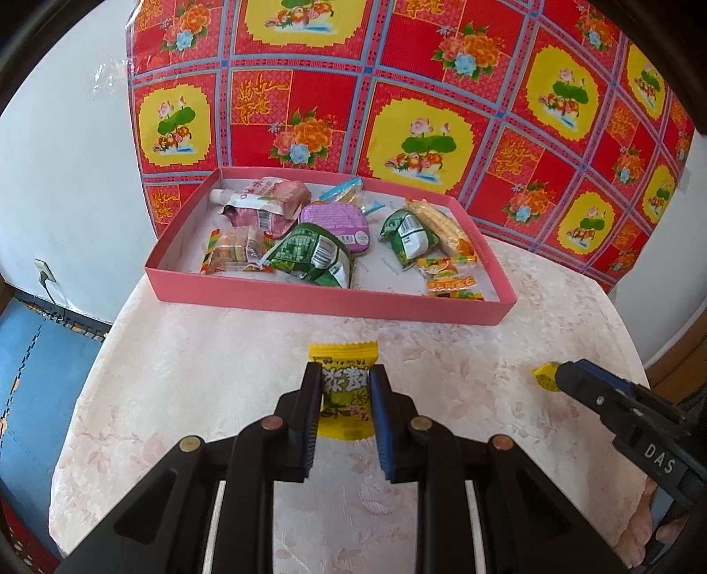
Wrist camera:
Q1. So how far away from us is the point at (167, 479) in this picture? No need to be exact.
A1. The point at (167, 479) sits about 0.05 m away.

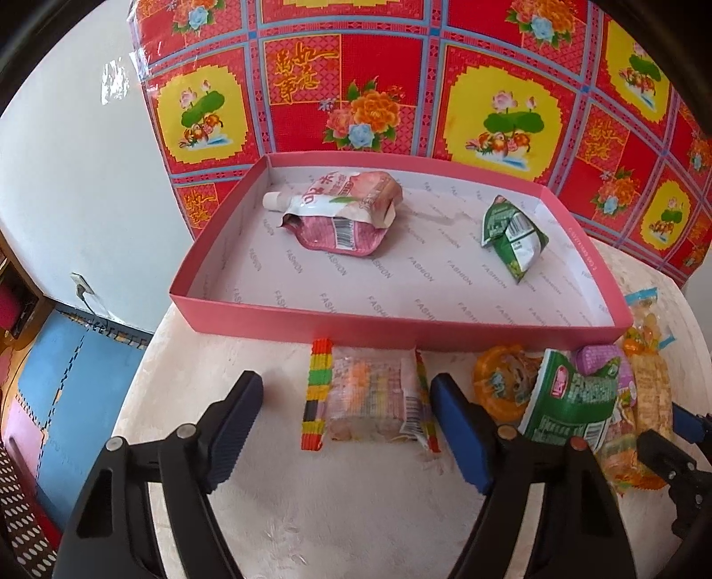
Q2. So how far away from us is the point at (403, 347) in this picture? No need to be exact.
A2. The point at (403, 347) sits about 0.13 m away.

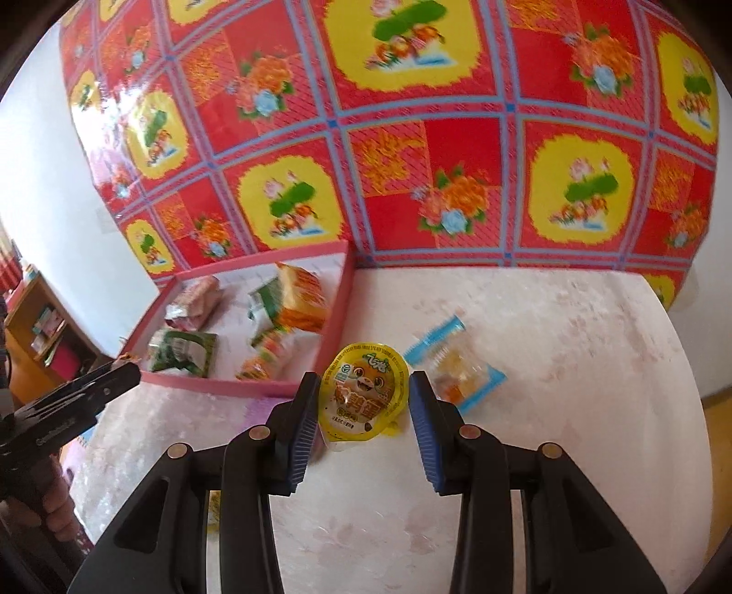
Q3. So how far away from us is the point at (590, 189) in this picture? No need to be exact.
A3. The point at (590, 189) sits about 0.18 m away.

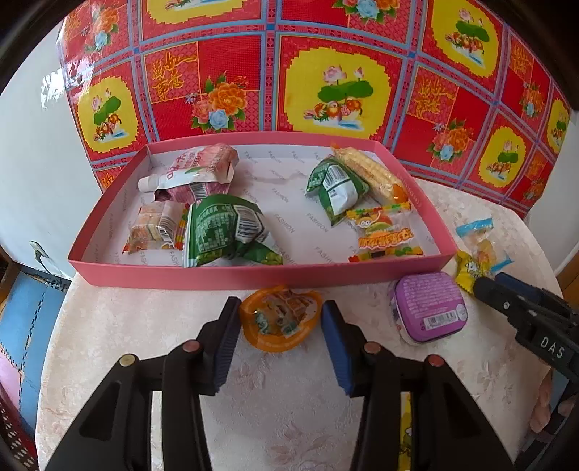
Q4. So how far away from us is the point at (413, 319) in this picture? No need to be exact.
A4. The point at (413, 319) sits about 0.11 m away.

